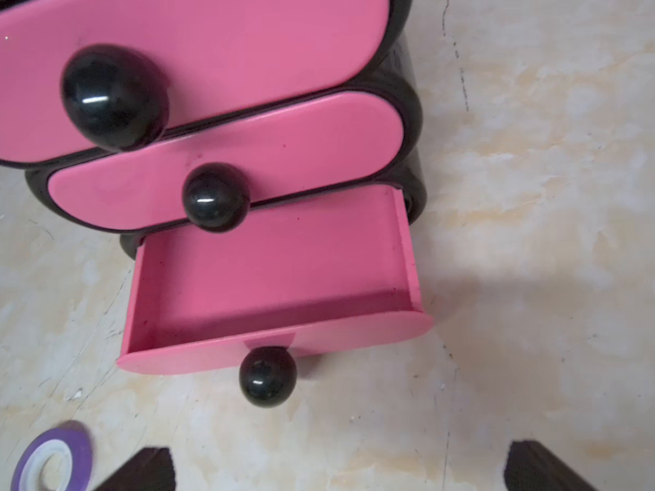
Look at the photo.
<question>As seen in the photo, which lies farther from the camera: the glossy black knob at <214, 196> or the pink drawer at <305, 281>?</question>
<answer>Between the glossy black knob at <214, 196> and the pink drawer at <305, 281>, the one lying at greater depth is the pink drawer.</answer>
